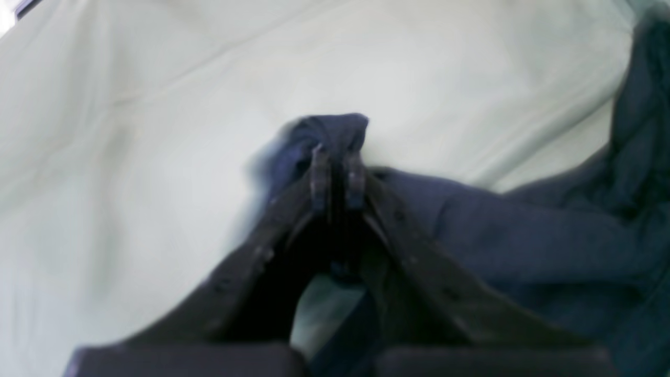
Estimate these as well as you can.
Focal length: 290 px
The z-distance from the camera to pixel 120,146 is 0.245m.
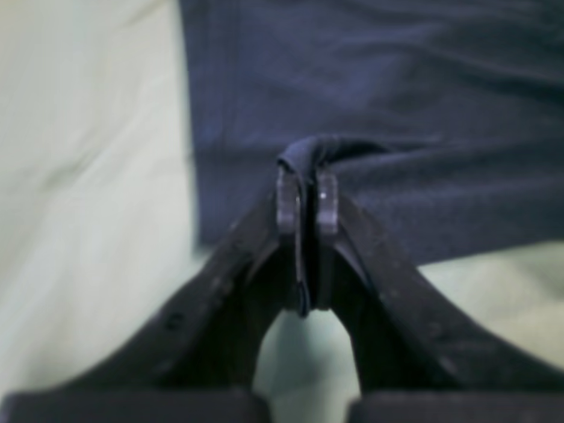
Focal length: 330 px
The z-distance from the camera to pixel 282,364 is 0.165m.
